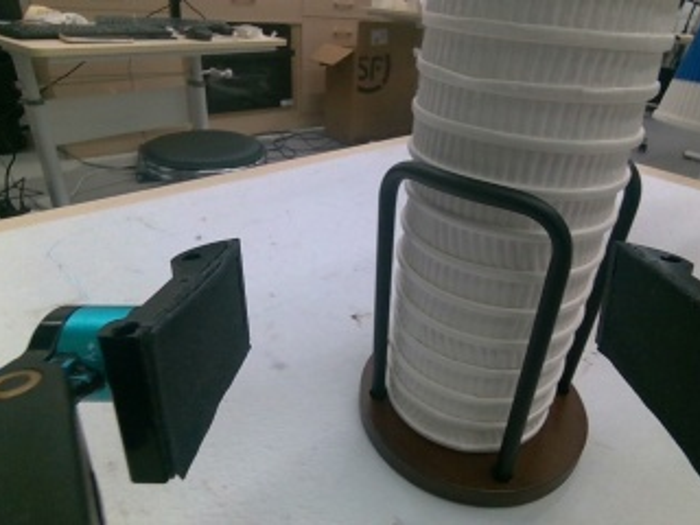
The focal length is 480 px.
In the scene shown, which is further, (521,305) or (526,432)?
(526,432)

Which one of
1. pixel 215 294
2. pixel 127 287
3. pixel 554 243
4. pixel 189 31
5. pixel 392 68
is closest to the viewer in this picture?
pixel 215 294

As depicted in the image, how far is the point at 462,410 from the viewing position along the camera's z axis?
18.3 centimetres

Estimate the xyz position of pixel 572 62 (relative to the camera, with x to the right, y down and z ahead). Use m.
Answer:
(0.058, -0.053, 0.120)

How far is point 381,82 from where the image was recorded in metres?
2.614

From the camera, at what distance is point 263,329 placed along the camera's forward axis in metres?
0.277

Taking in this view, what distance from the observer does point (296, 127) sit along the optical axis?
2940mm

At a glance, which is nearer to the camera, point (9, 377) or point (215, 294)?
point (9, 377)

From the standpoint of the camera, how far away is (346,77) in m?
2.597

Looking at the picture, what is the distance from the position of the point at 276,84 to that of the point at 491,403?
2837mm

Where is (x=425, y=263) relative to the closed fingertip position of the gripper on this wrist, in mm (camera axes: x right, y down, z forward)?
(9, -6, 57)

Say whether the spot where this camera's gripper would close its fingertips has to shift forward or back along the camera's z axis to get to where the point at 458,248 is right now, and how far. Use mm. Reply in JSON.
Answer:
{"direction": "forward", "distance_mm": 43}

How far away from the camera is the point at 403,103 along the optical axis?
273.1 cm

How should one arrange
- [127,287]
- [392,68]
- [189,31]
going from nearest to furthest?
[127,287] → [189,31] → [392,68]

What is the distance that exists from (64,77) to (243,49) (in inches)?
28.48

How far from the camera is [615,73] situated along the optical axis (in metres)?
0.122

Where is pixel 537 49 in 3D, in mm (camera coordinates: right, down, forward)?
(49, -56, 120)

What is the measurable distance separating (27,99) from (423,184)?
69.68 inches

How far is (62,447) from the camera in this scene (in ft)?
0.178

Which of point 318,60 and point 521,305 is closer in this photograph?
point 521,305

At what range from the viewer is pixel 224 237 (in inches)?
14.74

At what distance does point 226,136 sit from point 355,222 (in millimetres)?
1092

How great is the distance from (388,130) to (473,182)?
8.997ft

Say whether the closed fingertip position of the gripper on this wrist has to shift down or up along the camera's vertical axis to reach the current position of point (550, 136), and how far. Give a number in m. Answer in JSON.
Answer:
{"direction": "up", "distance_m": 0.041}

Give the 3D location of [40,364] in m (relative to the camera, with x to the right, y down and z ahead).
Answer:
(-0.045, 0.015, 0.072)

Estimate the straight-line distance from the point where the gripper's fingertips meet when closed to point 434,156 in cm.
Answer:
5.7

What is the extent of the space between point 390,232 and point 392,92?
267.9 centimetres
